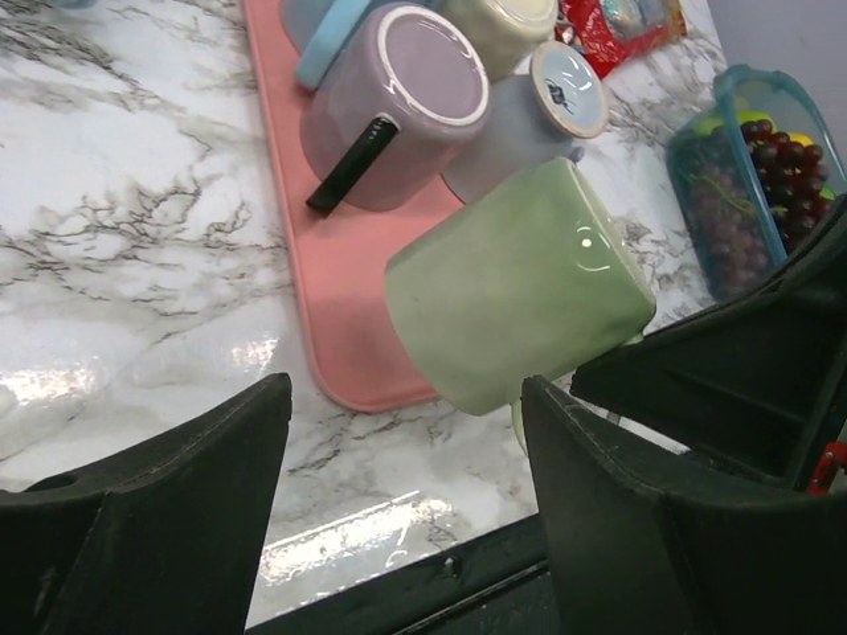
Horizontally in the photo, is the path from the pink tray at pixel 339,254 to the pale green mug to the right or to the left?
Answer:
Right
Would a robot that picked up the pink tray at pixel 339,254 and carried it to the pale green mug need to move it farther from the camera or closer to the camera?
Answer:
Closer
